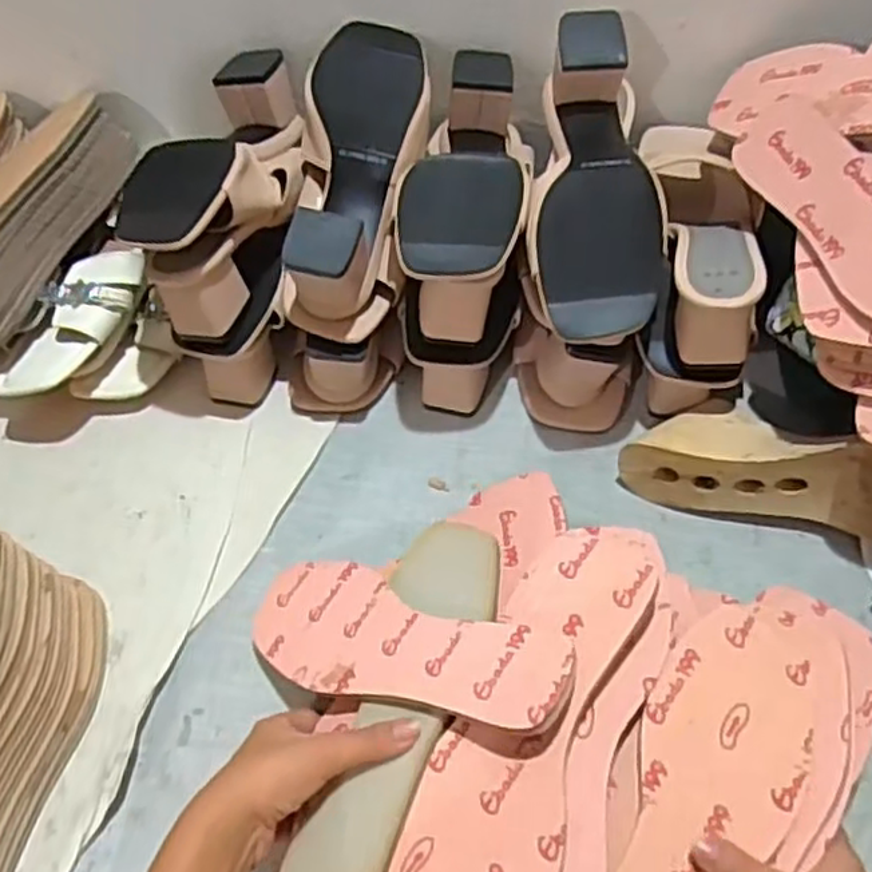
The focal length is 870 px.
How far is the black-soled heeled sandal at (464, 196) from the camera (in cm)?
64.6
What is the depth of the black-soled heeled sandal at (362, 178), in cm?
64.9
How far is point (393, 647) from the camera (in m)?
0.51
